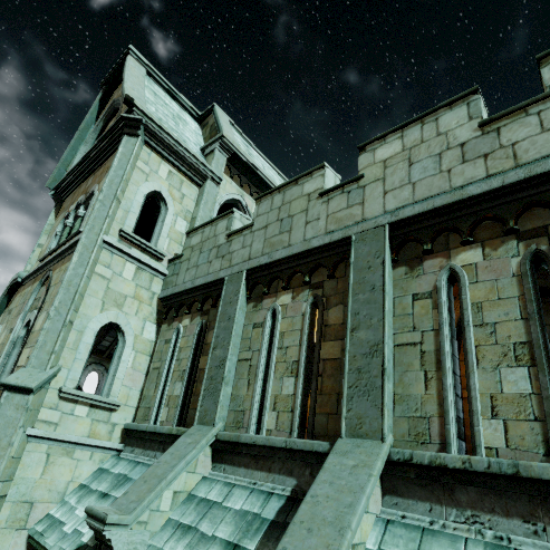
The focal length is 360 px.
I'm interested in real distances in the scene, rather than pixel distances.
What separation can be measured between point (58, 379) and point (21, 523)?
9.34 feet

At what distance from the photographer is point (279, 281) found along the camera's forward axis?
24.4ft

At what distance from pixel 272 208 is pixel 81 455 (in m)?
7.16

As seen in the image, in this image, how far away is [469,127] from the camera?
6.00 meters

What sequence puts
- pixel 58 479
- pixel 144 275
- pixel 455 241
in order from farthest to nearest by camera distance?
pixel 144 275
pixel 58 479
pixel 455 241

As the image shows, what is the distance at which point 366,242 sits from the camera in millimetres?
6139

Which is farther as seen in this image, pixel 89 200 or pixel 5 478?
pixel 89 200

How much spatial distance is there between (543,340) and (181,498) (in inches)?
221

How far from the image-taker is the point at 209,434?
20.1 ft

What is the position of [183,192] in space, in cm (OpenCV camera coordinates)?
(-305, -268, 1184)

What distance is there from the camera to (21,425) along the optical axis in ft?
21.3

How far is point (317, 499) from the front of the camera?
12.8 feet

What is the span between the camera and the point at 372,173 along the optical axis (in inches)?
271

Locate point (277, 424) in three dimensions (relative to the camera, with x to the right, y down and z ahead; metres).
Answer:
(0.02, 2.51, 5.80)

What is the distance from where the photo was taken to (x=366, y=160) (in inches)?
282

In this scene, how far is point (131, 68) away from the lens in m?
12.9

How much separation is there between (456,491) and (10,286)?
14.7 metres

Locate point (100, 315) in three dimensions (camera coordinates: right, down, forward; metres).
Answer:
(-4.40, 1.02, 8.63)

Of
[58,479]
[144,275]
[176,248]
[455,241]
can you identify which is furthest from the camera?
[176,248]

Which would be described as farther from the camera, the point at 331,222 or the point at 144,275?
the point at 144,275

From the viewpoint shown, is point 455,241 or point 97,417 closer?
point 455,241

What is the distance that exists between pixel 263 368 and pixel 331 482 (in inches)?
109

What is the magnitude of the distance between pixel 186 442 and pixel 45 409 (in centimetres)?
355
